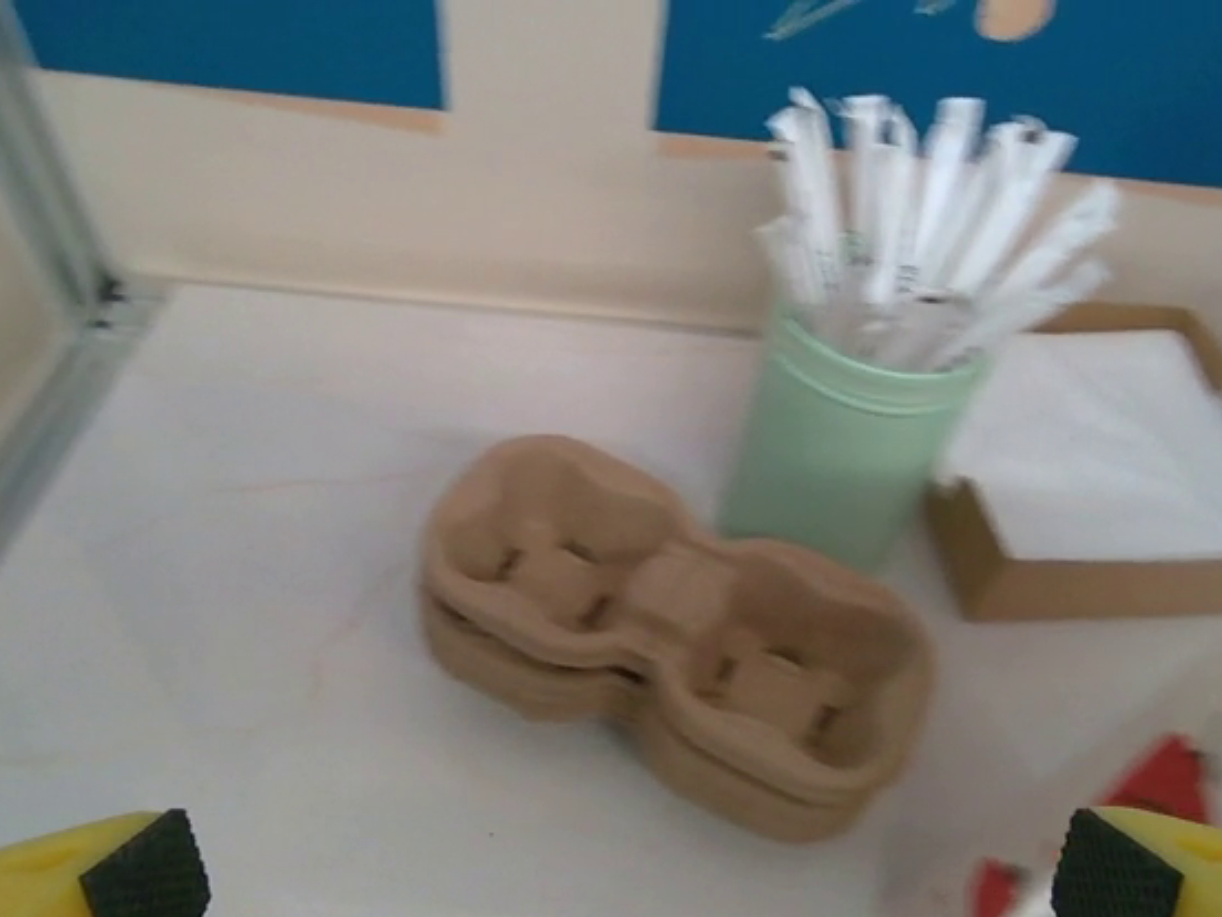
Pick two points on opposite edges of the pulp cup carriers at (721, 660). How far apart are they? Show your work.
Real size ~ 21.1 cm
Endpoints: (429, 514), (908, 754)
Size in the image = sqrt((908 - 429)**2 + (754 - 514)**2) = 536 px
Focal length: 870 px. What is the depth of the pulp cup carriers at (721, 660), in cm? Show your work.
Depth = focal length * real size / size in the image = 870 * 21.1 / 536 = 34.2 cm
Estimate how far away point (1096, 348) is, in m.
0.562
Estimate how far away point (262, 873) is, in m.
0.364
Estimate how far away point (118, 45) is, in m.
0.509
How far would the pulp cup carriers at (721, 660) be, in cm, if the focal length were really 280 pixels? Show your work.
Depth = focal length * real size / size in the image = 280 * 21.1 / 536 = 11.0 cm
